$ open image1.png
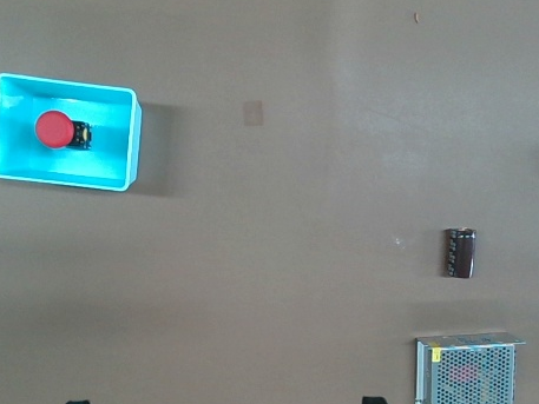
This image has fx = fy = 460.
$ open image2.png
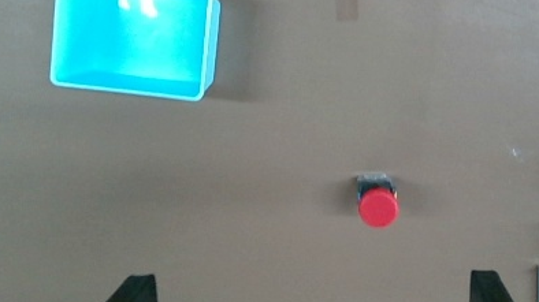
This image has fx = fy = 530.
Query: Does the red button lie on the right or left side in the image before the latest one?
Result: left
